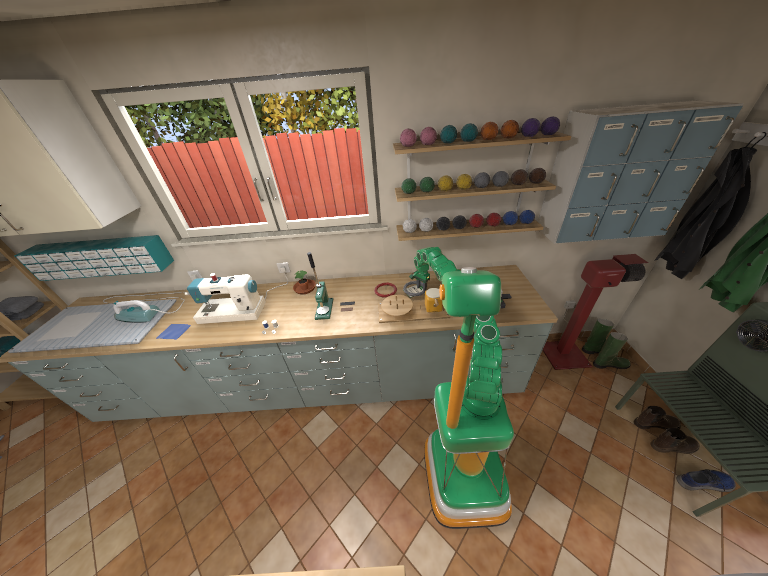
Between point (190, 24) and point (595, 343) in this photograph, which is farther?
point (595, 343)

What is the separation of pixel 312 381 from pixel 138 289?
1.544 m

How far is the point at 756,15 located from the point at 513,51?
3.702 feet

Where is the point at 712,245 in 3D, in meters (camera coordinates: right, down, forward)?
(2.071, -0.268, 1.733)

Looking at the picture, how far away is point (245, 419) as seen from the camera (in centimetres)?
220.9

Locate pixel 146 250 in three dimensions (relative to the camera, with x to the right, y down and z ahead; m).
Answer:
(-1.521, -0.240, 1.761)

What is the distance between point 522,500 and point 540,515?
10.5 centimetres

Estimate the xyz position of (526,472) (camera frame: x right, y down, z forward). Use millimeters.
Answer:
(927, 1200, 1789)

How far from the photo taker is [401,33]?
1.290 metres

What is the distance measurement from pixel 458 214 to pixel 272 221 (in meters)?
1.246

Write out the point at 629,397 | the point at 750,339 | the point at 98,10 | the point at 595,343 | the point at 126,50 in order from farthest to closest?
the point at 595,343 → the point at 629,397 → the point at 750,339 → the point at 126,50 → the point at 98,10

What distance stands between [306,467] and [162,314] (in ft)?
4.738

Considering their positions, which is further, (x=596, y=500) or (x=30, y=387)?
(x=30, y=387)

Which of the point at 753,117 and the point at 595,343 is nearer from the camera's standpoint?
the point at 753,117

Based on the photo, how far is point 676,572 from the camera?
140.0cm

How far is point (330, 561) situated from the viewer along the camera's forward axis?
1.520m

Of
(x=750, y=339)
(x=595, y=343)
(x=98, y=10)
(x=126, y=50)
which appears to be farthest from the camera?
(x=595, y=343)

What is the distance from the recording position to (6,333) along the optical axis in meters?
1.879

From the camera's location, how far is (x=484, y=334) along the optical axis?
3.925 ft

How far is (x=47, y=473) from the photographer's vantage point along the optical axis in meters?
1.985

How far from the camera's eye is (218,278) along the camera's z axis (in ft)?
5.646

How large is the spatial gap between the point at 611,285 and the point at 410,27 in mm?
2010

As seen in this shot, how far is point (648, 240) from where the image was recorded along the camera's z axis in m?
2.012
